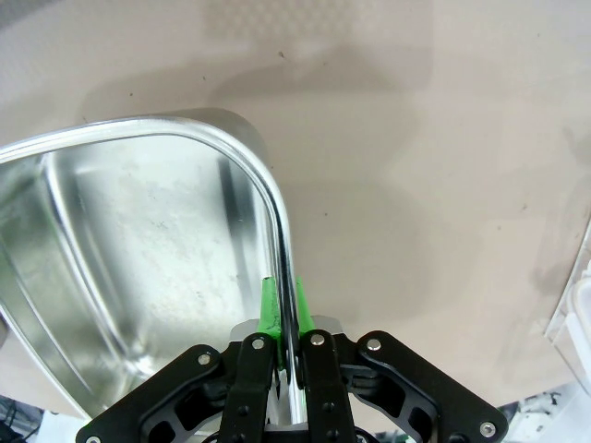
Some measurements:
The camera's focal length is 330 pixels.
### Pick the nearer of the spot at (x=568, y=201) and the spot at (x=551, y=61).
spot at (x=551, y=61)

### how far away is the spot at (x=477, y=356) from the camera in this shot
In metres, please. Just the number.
0.283

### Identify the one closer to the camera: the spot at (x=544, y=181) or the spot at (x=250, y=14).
spot at (x=250, y=14)

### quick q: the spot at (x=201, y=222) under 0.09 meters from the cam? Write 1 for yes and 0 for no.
0

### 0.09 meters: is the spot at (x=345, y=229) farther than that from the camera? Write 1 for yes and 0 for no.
1

